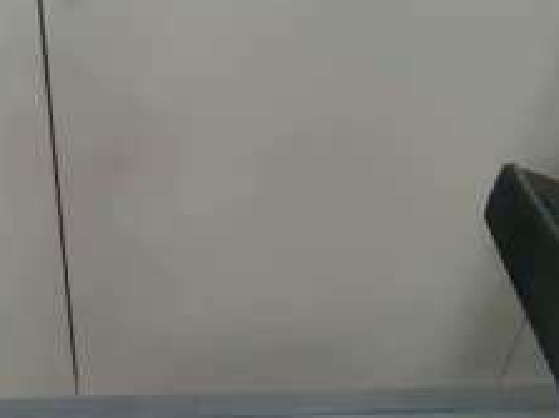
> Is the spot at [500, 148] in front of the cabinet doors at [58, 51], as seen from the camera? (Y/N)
N
